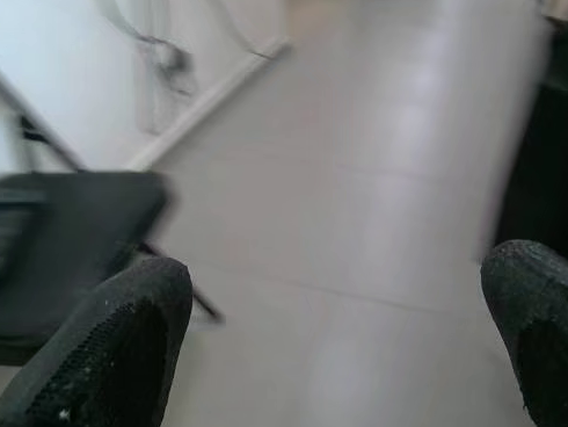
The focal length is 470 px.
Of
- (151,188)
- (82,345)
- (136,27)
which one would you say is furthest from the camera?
(136,27)

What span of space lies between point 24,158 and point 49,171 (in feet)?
0.22

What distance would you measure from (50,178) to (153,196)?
0.19 meters

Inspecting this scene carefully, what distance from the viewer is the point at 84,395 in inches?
2.45

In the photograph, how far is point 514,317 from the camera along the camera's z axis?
0.281ft

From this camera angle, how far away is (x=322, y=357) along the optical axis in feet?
2.93

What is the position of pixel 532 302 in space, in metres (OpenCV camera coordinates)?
(0.043, 0.015, 0.080)

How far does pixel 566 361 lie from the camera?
0.07 m

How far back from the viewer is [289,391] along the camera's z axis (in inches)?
33.45

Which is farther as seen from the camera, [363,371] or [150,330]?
[363,371]

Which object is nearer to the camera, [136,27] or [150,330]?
[150,330]

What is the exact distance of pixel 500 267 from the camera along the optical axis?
9.3cm

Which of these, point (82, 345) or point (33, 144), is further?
point (33, 144)

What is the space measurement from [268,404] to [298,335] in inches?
5.81

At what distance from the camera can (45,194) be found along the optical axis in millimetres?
787

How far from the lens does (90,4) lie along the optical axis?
1.00 m

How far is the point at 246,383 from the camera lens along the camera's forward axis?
0.86 m

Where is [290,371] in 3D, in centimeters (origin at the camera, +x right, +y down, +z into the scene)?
(1.2, 29.5, 87.5)

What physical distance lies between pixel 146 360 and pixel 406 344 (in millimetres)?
911

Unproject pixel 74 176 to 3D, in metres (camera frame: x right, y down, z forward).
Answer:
(-0.355, -0.062, 0.808)

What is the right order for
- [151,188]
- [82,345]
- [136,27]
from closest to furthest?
[82,345], [151,188], [136,27]

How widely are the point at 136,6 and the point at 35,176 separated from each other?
54.2cm
